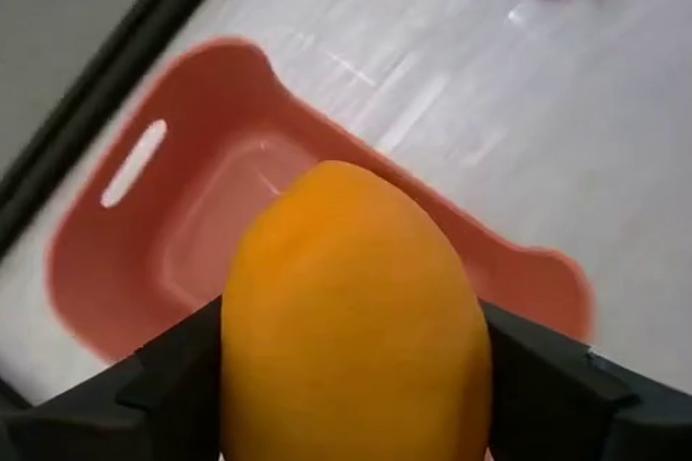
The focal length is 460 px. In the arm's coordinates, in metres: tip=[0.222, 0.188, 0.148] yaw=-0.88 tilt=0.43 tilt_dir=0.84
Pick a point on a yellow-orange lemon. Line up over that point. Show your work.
Yellow-orange lemon: at (352, 341)
Spot straight below the gripper: (348, 324)
Gap right in the image: about 0.000 m
Gap up in the image: about 0.001 m
Image right, in the arm's axes = (cos(yaw), sin(yaw)) = (cos(-0.88), sin(-0.88)) = (0.637, -0.771)
Image up, in the arm's axes = (-sin(yaw), cos(yaw)) = (0.771, 0.637)
Move = gap right * image right + gap up * image up = 0.000 * (0.637, -0.771) + 0.001 * (0.771, 0.637) = (0.001, 0.001) m
Goal = tip + move = (0.222, 0.188) + (0.001, 0.001) = (0.223, 0.189) m
Length of the move = sqrt(0.001^2 + 0.001^2) = 0.001 m
Already lined up (within 0.02 m)? 0.001 < 0.02, so yes
